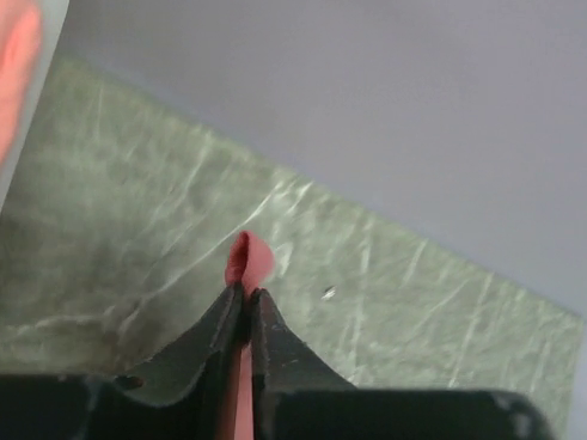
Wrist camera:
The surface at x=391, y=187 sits 40.2 cm from the camera.
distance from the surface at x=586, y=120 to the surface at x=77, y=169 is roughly 28.9 cm
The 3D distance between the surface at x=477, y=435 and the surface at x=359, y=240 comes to 43.4 cm.
